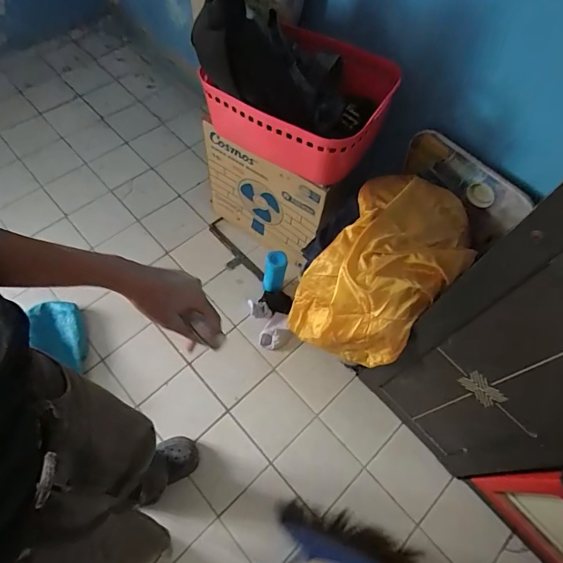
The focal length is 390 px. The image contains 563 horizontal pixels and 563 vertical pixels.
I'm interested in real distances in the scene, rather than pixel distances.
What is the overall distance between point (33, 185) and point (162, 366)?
101.8 cm

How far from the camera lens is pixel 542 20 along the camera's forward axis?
757mm

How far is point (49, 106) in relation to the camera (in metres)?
1.842

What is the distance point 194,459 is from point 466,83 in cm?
130.0

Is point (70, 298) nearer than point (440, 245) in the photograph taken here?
No

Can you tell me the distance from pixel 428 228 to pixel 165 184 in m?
1.127

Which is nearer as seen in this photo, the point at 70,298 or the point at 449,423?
the point at 449,423

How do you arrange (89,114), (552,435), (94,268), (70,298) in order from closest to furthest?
1. (94,268)
2. (552,435)
3. (70,298)
4. (89,114)

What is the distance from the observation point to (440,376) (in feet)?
3.216

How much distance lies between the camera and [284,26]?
46.42 inches

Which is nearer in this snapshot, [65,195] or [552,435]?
[552,435]

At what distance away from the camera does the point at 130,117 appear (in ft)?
6.055

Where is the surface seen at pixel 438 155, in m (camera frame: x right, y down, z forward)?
(0.444, -0.357, 1.108)

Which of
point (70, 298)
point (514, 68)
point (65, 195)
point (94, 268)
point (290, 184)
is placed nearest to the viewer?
point (94, 268)

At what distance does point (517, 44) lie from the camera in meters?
0.852

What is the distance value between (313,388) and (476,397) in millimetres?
515

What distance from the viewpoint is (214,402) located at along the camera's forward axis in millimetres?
1270

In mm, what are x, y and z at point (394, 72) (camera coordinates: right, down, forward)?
(319, -591, 1101)

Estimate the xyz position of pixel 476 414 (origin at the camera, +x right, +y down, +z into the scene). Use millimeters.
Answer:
(459, 313, 947)

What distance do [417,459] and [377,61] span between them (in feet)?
3.876

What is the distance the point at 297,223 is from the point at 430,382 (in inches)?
25.02

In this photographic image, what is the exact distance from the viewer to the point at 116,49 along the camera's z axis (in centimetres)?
196.1

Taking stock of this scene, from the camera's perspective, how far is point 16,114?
1796 mm
